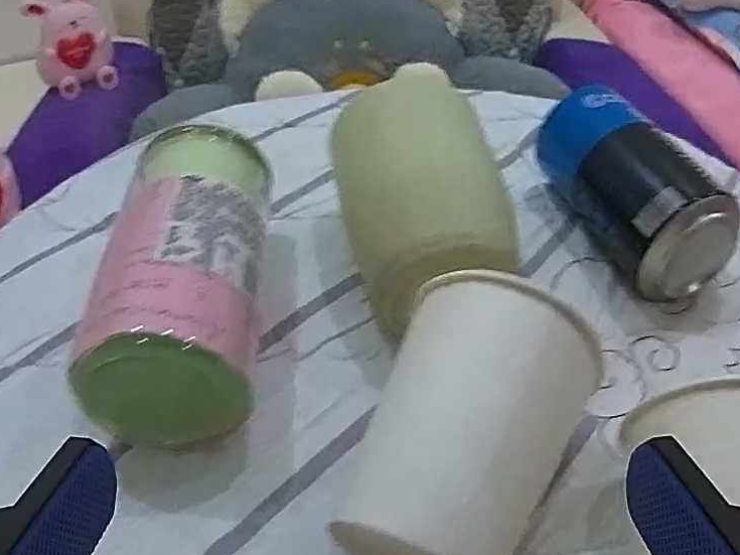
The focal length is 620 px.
1. Work out how far the pink-labelled green can at pixel (170, 306) is from the blue-black can at pixel (641, 194). Measure in centimetres.
~20.4 cm
2. What's the actual width across the pink-labelled green can at pixel (170, 306)? Measure in centimetres.
~6.0 cm
3. Camera distance of the white paper cup at pixel (467, 432)? Measure in centimetres.
~16.5 cm
